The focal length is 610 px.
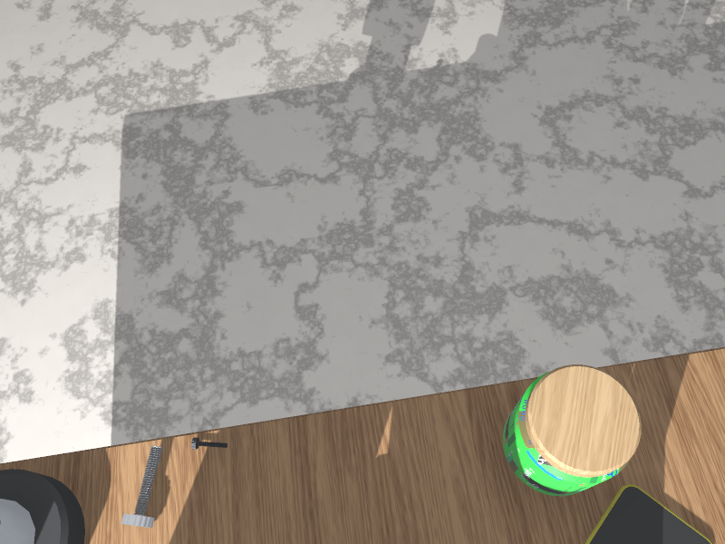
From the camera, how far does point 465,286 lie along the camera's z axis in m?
1.486

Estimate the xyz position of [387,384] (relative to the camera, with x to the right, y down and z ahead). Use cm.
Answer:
(5.7, 25.6, 139.2)

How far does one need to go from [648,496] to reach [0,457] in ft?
4.555

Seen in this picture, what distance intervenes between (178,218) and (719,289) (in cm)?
135.0

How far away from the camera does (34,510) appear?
47.0 centimetres

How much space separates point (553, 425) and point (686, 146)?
1.485 metres

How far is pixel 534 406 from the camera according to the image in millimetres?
416

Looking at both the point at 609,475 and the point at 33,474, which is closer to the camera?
the point at 609,475

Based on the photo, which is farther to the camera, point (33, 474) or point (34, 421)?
point (34, 421)

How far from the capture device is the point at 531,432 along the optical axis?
412 mm

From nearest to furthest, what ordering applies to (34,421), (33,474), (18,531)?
(18,531)
(33,474)
(34,421)

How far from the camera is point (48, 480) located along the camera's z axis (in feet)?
1.588

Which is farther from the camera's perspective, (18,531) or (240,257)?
(240,257)

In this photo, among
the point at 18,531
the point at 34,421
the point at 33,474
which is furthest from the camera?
the point at 34,421

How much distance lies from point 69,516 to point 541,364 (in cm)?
111.5

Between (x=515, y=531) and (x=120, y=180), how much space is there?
151.1 centimetres

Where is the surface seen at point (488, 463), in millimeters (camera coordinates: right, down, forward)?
(103, 156, 499)

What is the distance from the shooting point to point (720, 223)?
152.1cm

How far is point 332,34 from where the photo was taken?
74.14 inches

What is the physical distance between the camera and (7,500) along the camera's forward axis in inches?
18.29

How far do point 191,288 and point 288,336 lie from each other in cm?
28.3

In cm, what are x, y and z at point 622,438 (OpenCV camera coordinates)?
(17.1, 10.9, 40.3)

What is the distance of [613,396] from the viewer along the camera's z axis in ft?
1.364
